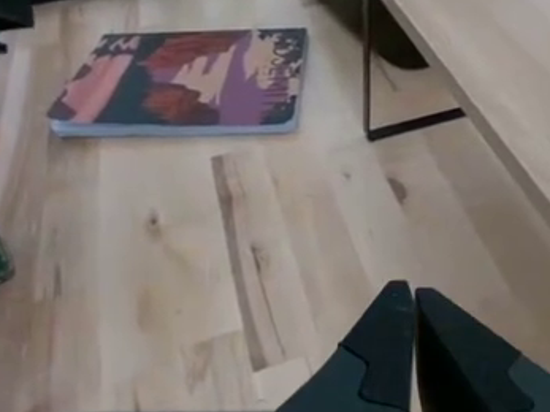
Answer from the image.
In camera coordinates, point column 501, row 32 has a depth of 26 centimeters.
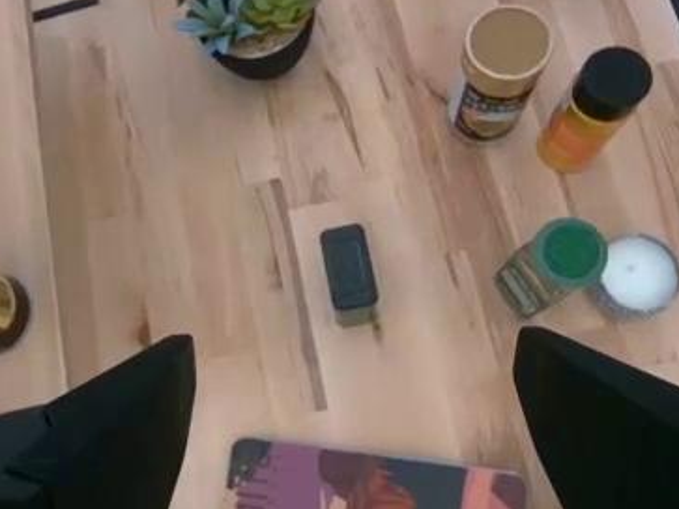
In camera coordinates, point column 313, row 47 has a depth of 55 centimeters.
